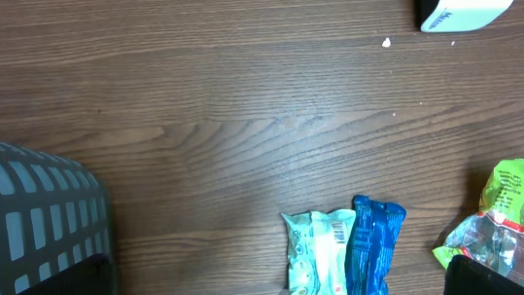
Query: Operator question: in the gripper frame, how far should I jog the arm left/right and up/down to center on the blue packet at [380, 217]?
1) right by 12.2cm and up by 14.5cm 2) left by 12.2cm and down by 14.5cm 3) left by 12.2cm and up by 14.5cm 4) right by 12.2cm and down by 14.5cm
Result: 4
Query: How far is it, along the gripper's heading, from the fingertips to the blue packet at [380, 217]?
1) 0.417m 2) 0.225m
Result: 2
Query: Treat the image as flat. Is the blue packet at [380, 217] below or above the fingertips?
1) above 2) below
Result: 1
